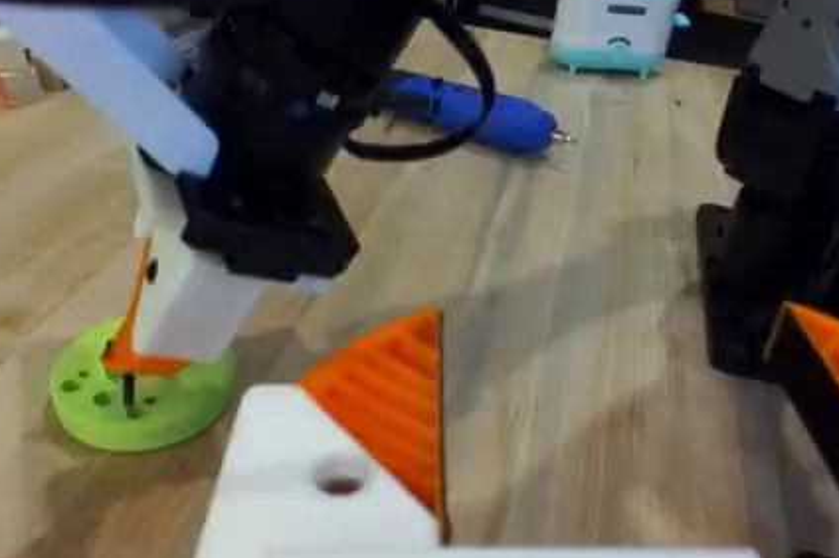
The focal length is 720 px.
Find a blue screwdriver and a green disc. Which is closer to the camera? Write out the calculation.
Blue screwdriver: pixel (440, 103), depth ≈ 64.3 cm
Green disc: pixel (181, 402), depth ≈ 34.8 cm
Comparison: 34.8 < 64.3
Answer: green disc
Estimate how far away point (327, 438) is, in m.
0.144
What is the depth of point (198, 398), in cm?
35.2
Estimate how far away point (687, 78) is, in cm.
85.0
